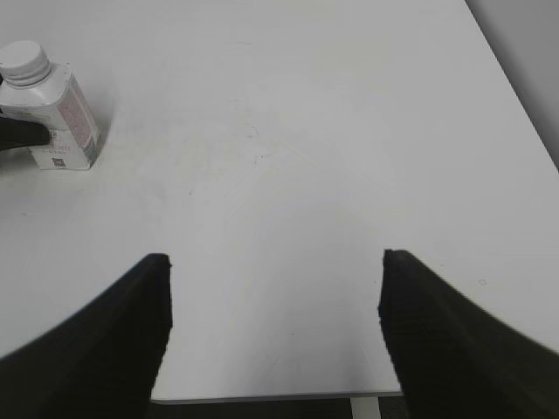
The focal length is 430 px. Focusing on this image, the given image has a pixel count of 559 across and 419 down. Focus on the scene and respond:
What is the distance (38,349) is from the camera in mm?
74

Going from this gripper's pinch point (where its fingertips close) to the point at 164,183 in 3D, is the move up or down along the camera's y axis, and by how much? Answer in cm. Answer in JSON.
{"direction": "up", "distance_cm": 3.5}

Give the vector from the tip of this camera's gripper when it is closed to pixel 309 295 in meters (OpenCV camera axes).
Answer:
(0.025, 0.061, 0.242)

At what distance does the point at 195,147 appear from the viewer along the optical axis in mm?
465

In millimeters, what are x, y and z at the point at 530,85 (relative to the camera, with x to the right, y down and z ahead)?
(298, -129, 518)

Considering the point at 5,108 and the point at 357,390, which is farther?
the point at 5,108

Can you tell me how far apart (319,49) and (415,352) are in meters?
0.524

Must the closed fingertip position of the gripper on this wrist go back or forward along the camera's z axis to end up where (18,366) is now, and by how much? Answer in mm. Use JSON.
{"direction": "back", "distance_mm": 52}

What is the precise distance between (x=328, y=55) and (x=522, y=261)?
337mm

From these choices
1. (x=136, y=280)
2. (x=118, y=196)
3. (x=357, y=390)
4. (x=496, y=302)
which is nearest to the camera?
(x=136, y=280)

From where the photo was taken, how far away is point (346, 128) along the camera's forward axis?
48.2 cm

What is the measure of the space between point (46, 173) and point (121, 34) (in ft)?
0.803

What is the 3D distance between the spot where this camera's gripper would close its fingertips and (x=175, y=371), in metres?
0.246

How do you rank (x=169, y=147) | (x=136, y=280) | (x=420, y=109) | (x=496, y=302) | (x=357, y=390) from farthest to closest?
(x=420, y=109), (x=169, y=147), (x=496, y=302), (x=357, y=390), (x=136, y=280)

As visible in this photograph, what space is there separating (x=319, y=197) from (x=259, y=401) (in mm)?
190

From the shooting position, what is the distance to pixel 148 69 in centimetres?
54.5

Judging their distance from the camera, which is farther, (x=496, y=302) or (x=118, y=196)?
(x=118, y=196)

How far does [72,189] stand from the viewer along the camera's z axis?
0.431m

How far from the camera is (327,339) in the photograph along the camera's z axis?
342 mm

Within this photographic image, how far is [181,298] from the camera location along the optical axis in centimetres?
36.2

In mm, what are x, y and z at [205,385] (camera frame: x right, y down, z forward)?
(-56, 143, 321)

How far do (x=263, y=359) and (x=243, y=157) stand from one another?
8.25 inches

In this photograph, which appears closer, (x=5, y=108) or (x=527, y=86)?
(x=5, y=108)

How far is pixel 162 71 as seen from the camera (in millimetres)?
543

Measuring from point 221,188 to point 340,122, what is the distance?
159 millimetres

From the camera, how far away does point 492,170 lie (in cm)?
44.4

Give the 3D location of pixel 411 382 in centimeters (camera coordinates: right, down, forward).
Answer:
(3.0, 4.4, 10.1)
